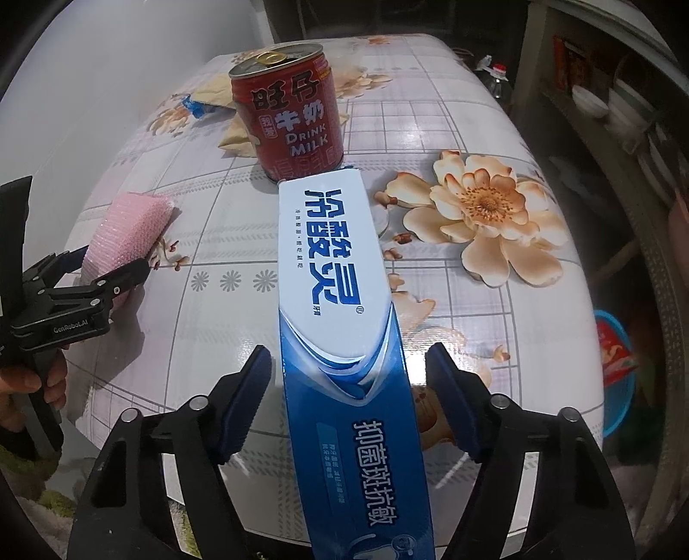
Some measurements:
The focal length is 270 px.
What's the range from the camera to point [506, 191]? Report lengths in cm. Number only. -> 15.5
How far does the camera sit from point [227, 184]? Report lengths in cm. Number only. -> 19.0
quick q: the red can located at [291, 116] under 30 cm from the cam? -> yep
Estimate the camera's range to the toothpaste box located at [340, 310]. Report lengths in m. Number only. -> 0.098
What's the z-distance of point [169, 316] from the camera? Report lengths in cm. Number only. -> 14.5
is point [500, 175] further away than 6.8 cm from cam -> yep
